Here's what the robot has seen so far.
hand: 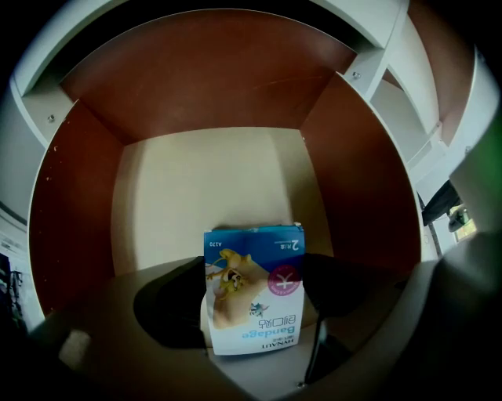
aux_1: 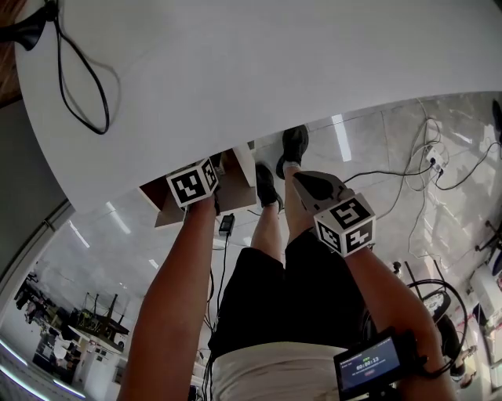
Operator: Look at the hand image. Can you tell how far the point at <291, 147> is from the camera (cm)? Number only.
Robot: 15.3
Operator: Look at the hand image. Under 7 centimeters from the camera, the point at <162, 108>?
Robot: No.
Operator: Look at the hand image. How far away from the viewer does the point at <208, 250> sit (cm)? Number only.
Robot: 10.2
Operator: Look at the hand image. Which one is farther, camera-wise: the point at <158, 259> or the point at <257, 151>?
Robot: point at <257, 151>
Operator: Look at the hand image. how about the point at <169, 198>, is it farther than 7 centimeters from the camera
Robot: Yes.
